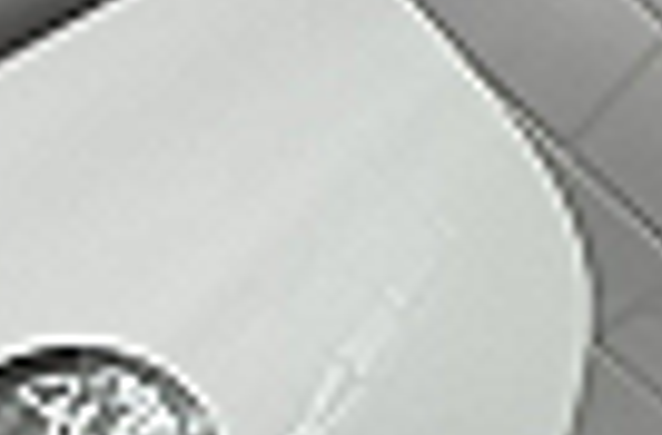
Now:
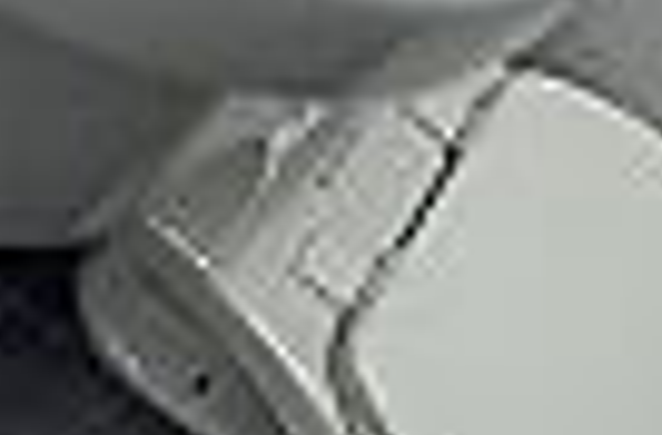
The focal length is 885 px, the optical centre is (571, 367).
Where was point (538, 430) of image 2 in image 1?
out of view
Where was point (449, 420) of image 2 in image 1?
out of view
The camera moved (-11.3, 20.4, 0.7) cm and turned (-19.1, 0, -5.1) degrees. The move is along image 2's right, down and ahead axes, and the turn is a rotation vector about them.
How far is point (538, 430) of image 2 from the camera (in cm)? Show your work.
In image 1: out of view, so can't triangulate
Depth by eye ≈ 59.3 cm
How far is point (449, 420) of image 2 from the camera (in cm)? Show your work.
In image 1: out of view, so can't triangulate
Depth by eye ≈ 55.7 cm
